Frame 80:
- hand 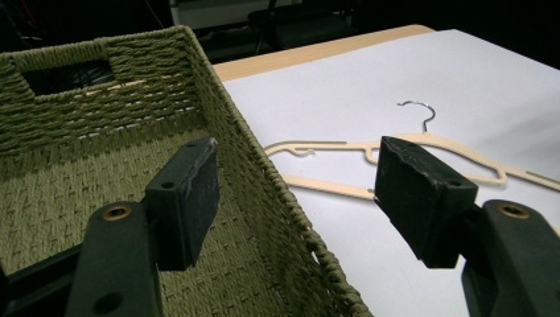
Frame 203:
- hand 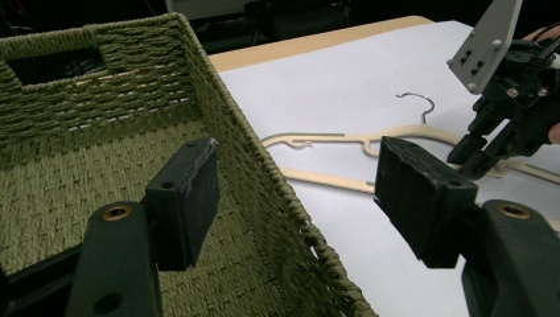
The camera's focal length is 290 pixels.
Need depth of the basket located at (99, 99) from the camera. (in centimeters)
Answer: 33 cm
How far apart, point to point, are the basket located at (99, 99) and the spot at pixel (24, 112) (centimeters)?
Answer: 7 cm
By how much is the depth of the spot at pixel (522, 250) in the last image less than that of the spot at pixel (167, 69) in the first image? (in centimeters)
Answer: 28 cm
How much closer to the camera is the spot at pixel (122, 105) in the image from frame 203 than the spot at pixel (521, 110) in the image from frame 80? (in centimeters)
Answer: 8 cm
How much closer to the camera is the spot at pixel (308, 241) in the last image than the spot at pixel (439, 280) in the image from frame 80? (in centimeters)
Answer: 11 cm
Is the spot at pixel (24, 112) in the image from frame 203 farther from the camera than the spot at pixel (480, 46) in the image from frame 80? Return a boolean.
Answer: false
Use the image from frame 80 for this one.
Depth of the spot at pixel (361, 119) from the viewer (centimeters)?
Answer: 40 cm
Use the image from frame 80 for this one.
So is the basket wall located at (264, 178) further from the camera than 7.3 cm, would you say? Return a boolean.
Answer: true
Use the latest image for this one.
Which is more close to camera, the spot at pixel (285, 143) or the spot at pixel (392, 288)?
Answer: the spot at pixel (392, 288)
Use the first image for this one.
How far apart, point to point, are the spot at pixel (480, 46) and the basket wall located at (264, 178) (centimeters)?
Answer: 64 cm
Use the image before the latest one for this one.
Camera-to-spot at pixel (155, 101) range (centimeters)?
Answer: 36 cm
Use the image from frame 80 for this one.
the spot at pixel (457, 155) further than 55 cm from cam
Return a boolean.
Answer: false
